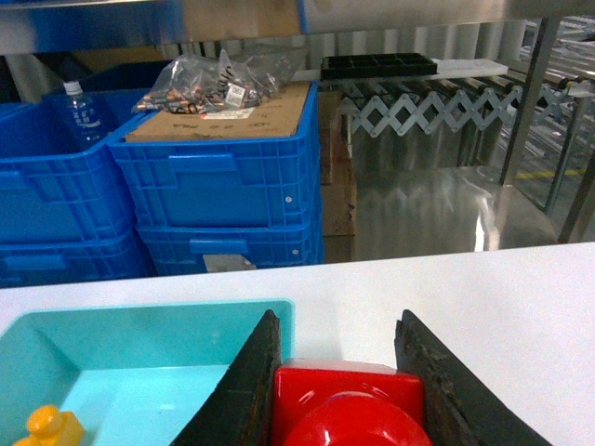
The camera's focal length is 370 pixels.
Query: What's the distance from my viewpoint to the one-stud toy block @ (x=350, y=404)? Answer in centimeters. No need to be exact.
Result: It's about 7 cm away.
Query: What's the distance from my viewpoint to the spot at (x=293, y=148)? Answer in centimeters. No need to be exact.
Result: It's about 56 cm away.
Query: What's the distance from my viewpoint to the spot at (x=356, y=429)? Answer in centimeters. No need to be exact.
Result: It's about 6 cm away.
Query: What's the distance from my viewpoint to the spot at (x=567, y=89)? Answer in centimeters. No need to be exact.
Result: It's about 140 cm away.
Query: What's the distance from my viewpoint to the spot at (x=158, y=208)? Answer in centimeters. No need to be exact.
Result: It's about 64 cm away.
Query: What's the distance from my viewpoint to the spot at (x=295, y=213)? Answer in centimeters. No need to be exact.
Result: It's about 62 cm away.
